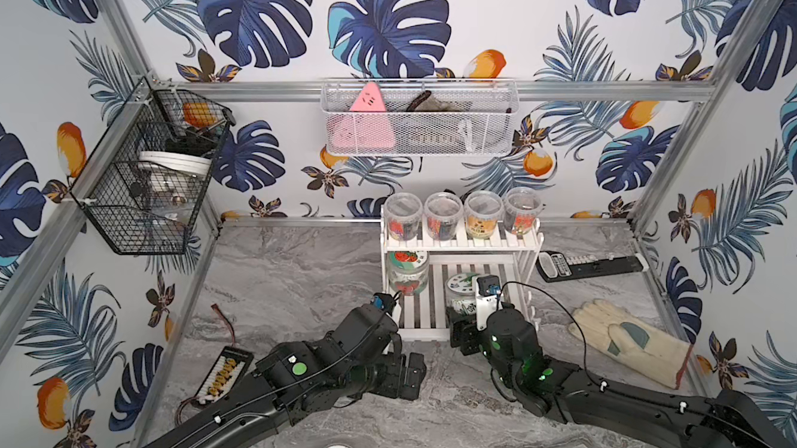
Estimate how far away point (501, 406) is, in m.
0.912
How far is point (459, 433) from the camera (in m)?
0.878
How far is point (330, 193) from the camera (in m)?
1.221
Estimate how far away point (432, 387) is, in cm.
93.7
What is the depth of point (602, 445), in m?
0.863
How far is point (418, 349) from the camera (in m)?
0.992
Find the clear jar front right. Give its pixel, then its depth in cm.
(483, 210), 79.2 cm
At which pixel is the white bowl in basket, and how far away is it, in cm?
(180, 167), 80.9 cm
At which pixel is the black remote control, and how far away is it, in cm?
(550, 265), 113.7 cm
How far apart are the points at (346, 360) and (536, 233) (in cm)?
46.7
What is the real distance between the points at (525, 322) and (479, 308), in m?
0.114
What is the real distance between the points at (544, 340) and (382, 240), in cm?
45.7
